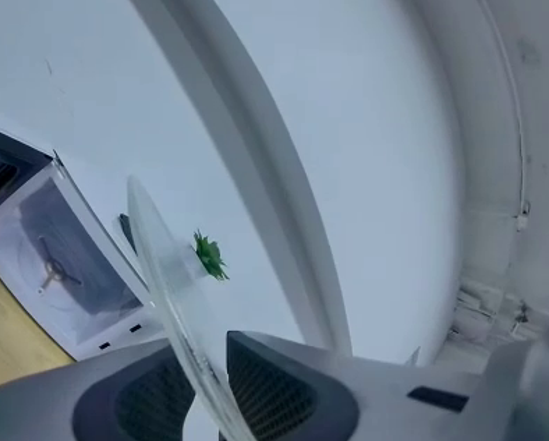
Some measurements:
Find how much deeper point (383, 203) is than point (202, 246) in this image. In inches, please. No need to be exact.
Approx. 12 inches

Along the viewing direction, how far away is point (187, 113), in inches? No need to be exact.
Approx. 23 inches

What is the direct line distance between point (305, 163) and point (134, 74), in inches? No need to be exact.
Approx. 23 inches

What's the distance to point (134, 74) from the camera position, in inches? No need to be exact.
Approx. 19 inches

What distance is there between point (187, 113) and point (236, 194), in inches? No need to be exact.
Approx. 12 inches

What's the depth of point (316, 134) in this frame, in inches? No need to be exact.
Approx. 24 inches

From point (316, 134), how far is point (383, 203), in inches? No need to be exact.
Approx. 15 inches

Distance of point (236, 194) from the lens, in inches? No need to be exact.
Approx. 27 inches

